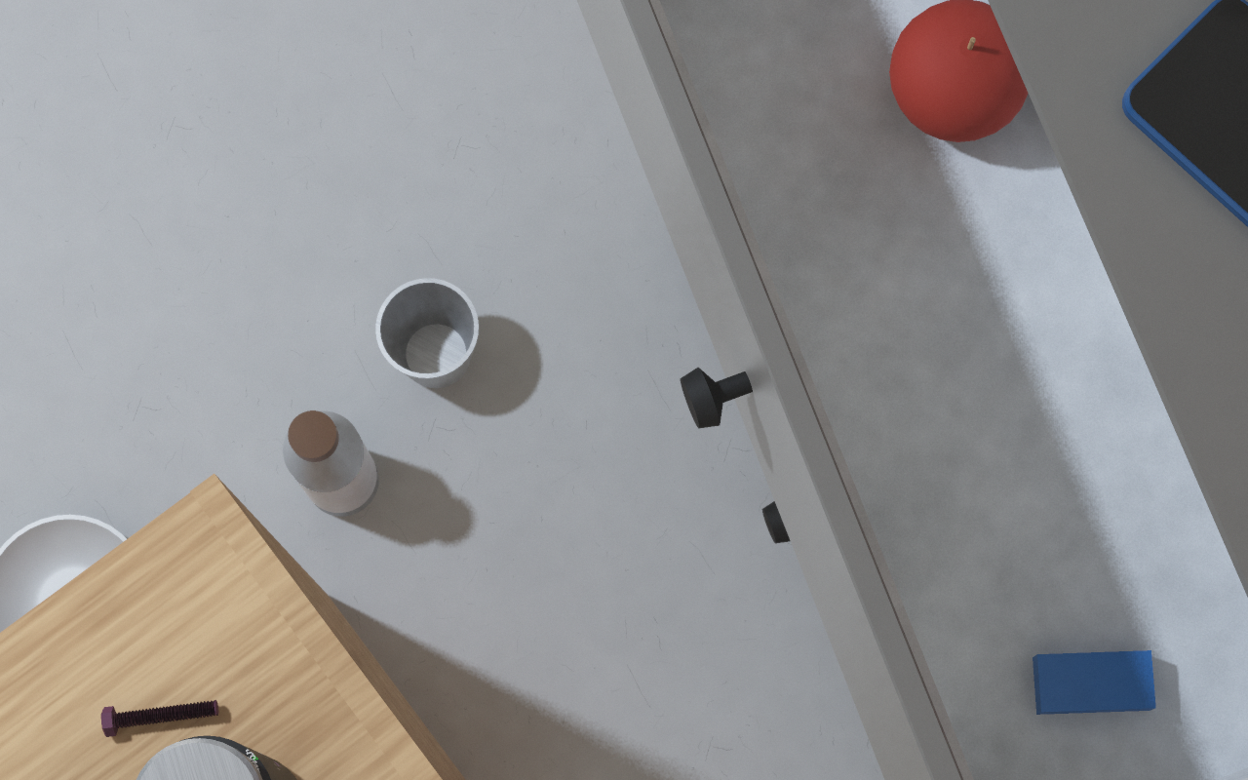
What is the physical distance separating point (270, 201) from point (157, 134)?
9.5cm

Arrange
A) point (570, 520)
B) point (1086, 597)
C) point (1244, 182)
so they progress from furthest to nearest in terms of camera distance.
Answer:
point (570, 520)
point (1086, 597)
point (1244, 182)

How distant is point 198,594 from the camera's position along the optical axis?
3.811ft

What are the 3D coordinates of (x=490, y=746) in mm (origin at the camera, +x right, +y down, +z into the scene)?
(-88, 237, 1588)

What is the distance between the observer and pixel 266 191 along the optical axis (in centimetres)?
167.2

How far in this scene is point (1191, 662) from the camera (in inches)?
43.59

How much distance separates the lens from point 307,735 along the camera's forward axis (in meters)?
1.147

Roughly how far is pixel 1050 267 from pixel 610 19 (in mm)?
248

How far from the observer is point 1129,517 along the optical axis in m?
1.122

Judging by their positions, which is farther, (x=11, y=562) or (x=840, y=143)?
(x=11, y=562)

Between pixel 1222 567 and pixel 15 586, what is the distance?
2.767 feet

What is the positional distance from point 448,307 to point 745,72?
486 millimetres

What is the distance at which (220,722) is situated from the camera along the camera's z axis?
1148 mm

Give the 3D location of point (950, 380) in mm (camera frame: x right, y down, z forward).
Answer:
(155, -4, 1137)

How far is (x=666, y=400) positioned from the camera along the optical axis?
1638 mm

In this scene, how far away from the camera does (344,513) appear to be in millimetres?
1611

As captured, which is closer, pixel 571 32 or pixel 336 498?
pixel 336 498
